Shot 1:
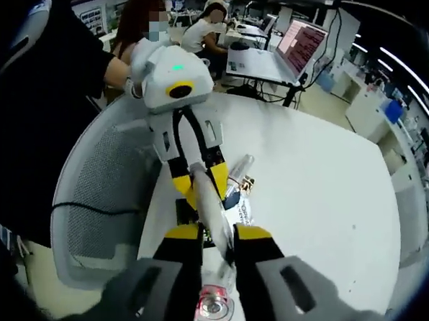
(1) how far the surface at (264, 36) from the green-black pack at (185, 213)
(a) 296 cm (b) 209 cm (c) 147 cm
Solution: (c) 147 cm
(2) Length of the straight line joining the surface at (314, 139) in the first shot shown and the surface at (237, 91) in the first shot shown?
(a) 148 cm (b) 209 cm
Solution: (a) 148 cm
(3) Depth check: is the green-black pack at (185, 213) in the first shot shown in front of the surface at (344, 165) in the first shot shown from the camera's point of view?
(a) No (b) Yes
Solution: (b) Yes
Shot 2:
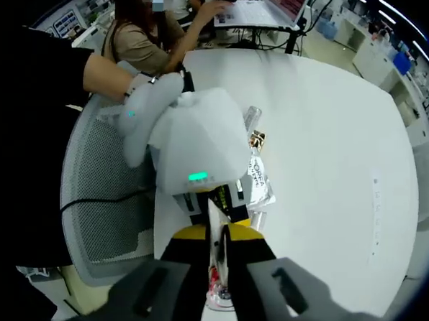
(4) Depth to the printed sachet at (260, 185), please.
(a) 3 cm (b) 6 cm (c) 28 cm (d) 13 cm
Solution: (c) 28 cm
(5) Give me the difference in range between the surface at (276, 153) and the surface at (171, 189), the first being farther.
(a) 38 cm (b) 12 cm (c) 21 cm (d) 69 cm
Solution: (c) 21 cm
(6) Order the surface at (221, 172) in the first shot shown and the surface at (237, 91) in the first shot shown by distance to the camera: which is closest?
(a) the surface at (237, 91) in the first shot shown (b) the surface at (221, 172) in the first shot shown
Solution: (b) the surface at (221, 172) in the first shot shown
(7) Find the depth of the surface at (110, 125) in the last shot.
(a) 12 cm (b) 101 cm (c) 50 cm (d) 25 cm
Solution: (d) 25 cm
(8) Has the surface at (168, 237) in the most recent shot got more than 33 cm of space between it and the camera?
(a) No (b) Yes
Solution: (a) No
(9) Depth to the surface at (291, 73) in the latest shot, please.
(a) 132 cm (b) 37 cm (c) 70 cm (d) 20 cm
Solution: (b) 37 cm
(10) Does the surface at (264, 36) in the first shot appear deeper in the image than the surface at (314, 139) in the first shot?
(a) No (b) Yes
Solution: (b) Yes
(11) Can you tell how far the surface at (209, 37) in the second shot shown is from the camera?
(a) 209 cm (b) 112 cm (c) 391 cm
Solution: (b) 112 cm
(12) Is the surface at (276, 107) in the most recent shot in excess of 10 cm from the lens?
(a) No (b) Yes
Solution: (b) Yes
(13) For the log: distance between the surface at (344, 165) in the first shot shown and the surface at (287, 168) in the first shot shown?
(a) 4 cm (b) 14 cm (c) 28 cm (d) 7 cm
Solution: (c) 28 cm
